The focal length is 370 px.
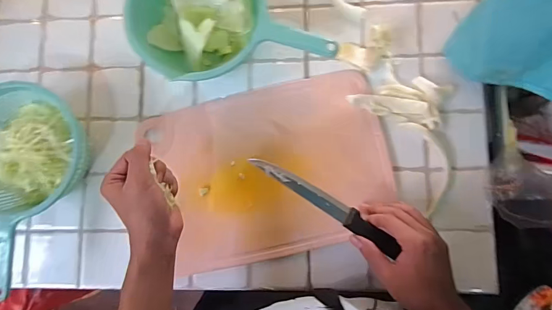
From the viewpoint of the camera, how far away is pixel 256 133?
0.54 meters

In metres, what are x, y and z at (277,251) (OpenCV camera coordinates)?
(0.002, 0.135, 0.514)

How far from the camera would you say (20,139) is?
0.49 meters

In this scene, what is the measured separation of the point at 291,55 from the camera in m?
0.55

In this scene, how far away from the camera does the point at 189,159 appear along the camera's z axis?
529 millimetres

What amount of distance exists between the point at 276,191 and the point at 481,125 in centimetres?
30.4

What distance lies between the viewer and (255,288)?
20.07 inches

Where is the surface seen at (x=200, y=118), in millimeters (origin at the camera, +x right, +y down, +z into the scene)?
(-111, -54, 538)

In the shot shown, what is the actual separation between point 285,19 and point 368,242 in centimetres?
34.9

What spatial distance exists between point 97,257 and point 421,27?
0.59 metres

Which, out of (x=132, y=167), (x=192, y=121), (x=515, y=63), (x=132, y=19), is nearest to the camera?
(x=132, y=167)

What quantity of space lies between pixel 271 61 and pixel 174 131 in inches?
7.01

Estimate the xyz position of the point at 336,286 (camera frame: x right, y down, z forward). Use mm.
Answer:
(84, 182, 506)

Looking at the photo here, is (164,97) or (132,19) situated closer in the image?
(132,19)

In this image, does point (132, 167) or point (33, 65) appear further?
point (33, 65)

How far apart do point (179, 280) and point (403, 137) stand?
14.67 inches

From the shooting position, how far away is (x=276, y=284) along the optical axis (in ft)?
1.67

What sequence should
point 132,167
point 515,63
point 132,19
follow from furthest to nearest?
1. point 132,19
2. point 515,63
3. point 132,167

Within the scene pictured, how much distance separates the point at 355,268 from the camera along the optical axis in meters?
0.51

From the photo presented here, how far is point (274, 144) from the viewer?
0.54 m

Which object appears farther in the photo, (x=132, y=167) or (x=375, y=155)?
(x=375, y=155)

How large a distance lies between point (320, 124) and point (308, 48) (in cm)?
11.2

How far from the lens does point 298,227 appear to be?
0.52 m
